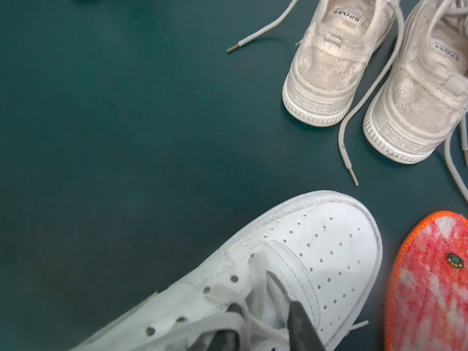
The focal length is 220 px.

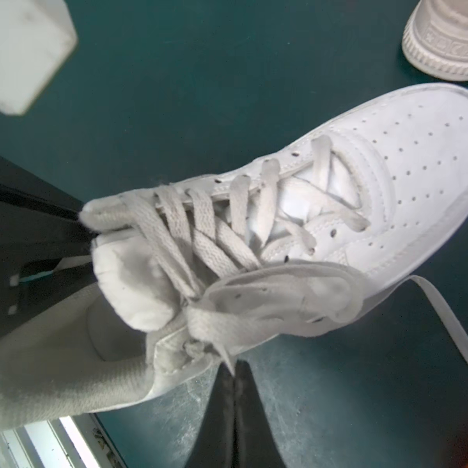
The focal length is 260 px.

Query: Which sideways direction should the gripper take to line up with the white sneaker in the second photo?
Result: Right.
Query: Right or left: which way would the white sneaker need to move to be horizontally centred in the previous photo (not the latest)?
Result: Left.
